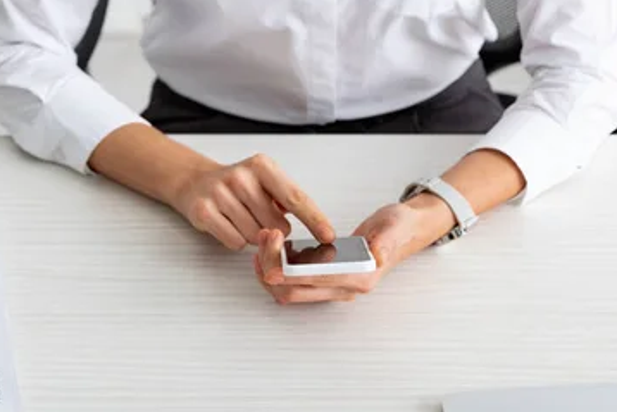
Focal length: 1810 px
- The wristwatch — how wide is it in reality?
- About 0.04 meters.
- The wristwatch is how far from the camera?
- About 1.38 meters.
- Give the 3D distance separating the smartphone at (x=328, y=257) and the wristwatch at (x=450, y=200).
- About 0.13 meters.
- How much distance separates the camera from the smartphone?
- About 1.30 meters.
